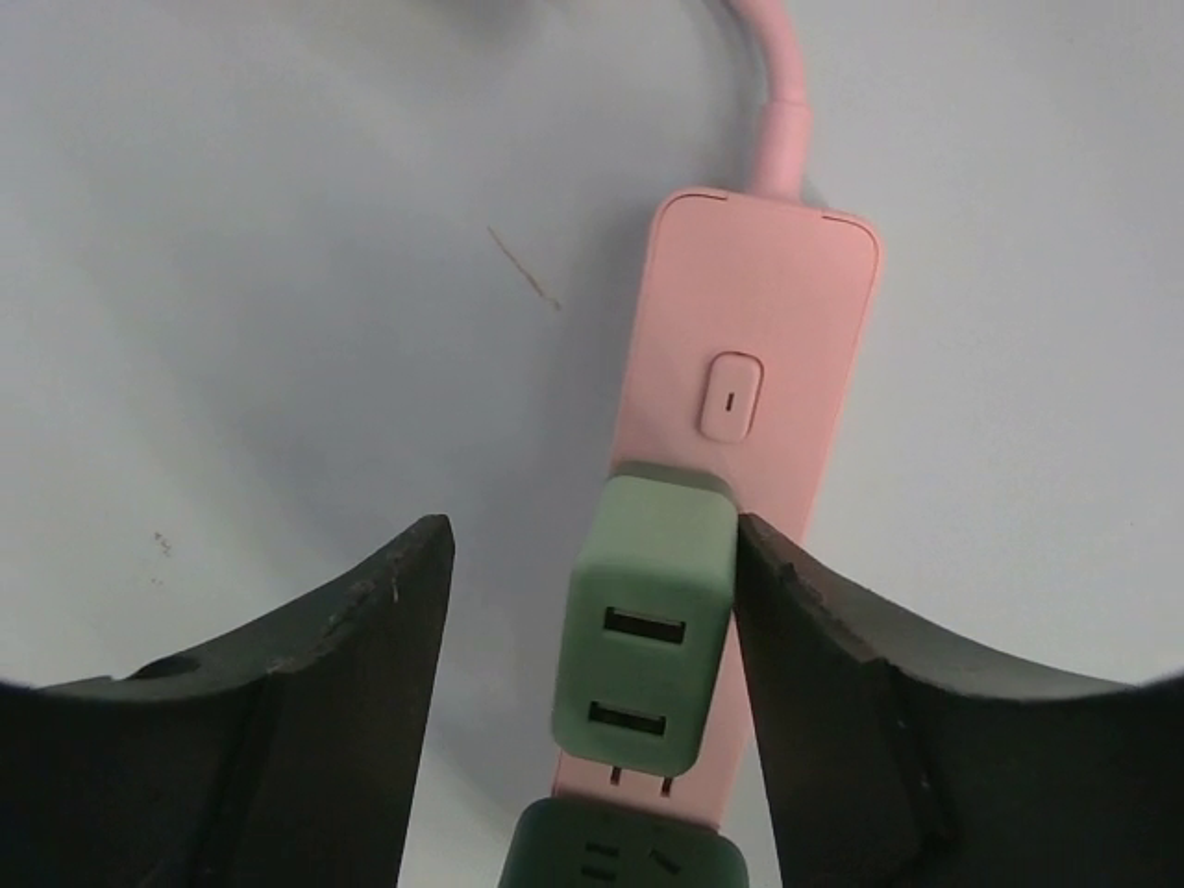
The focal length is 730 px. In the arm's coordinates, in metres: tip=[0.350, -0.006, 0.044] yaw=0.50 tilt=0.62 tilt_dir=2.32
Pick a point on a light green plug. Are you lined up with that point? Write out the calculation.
Light green plug: at (648, 639)
Going straight down, the gripper lands at: (589, 535)
Gap right in the picture ≈ 0.016 m
Gap up in the picture ≈ 0.000 m
Picture right, in the arm's axes = (cos(yaw), sin(yaw)) = (cos(0.50), sin(0.50)) = (0.878, 0.479)
Picture up, in the arm's axes = (-sin(yaw), cos(yaw)) = (-0.479, 0.878)
Move = gap right · picture right + gap up · picture up = 0.016 · (0.878, 0.479) + 0.000 · (-0.479, 0.878) = (0.014, 0.008) m
Goal = tip + move = (0.350, -0.006) + (0.014, 0.008) = (0.364, 0.002) m
Distance to move = √(0.014² + 0.008²) = 0.016 m
Lined up (within 0.02 m)? 0.016 < 0.02, so yes
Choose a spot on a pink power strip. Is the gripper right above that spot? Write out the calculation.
Pink power strip: at (759, 315)
Going straight down, the gripper lands at: (589, 535)
Gap right in the picture ≈ 0.033 m
Gap up in the picture ≈ 0.045 m
Picture right, in the arm's axes = (cos(yaw), sin(yaw)) = (cos(0.50), sin(0.50)) = (0.878, 0.479)
Picture up, in the arm's axes = (-sin(yaw), cos(yaw)) = (-0.479, 0.878)
Move = gap right · picture right + gap up · picture up = 0.033 · (0.878, 0.479) + 0.045 · (-0.479, 0.878) = (0.007, 0.055) m
Goal = tip + move = (0.350, -0.006) + (0.007, 0.055) = (0.357, 0.049) m
Distance to move = √(0.007² + 0.055²) = 0.055 m
Lined up (within 0.02 m)? 0.055 ≥ 0.02, so no
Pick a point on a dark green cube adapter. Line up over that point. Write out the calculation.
Dark green cube adapter: at (620, 857)
Going straight down, the gripper lands at: (589, 535)
Gap right in the picture ≈ 0.008 m
Gap up in the picture ≈ -0.075 m
Picture right, in the arm's axes = (cos(yaw), sin(yaw)) = (cos(0.50), sin(0.50)) = (0.878, 0.479)
Picture up, in the arm's axes = (-sin(yaw), cos(yaw)) = (-0.479, 0.878)
Move = gap right · picture right + gap up · picture up = 0.008 · (0.878, 0.479) + (-0.075) · (-0.479, 0.878) = (0.043, -0.062) m
Goal = tip + move = (0.350, -0.006) + (0.043, -0.062) = (0.393, -0.068) m
Distance to move = √(0.043² + (-0.062)²) = 0.075 m
Lined up already (within 0.02 m)? 0.075 ≥ 0.02, so no
